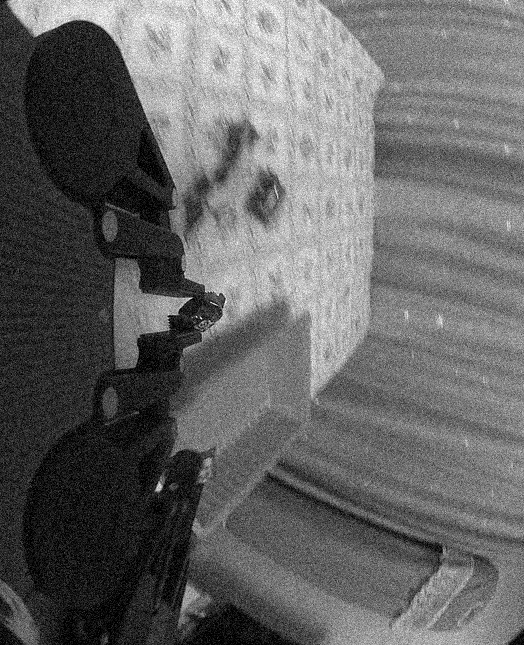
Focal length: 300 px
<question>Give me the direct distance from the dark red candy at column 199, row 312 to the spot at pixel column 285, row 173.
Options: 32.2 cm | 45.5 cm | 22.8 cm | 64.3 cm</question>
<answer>32.2 cm</answer>
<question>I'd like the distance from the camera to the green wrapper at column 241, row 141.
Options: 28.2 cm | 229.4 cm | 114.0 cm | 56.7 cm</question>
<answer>28.2 cm</answer>
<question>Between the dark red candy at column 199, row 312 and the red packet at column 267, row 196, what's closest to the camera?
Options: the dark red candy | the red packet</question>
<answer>the dark red candy</answer>
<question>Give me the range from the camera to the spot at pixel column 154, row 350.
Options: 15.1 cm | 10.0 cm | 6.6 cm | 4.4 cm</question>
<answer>10.0 cm</answer>
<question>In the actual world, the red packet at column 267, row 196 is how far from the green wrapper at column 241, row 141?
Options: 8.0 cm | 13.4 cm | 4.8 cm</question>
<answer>8.0 cm</answer>
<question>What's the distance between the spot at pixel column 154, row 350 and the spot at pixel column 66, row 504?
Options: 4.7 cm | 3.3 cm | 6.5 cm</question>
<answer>6.5 cm</answer>
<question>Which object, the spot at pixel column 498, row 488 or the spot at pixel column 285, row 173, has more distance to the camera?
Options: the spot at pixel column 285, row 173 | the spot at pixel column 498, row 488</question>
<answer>the spot at pixel column 498, row 488</answer>
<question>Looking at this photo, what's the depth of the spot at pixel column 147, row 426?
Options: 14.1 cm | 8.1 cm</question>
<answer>8.1 cm</answer>
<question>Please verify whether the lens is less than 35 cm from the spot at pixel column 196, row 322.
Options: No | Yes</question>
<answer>Yes</answer>
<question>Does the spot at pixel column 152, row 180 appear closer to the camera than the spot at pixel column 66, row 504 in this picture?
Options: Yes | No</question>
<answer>No</answer>
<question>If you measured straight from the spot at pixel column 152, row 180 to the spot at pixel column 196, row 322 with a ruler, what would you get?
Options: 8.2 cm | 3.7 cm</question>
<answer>8.2 cm</answer>
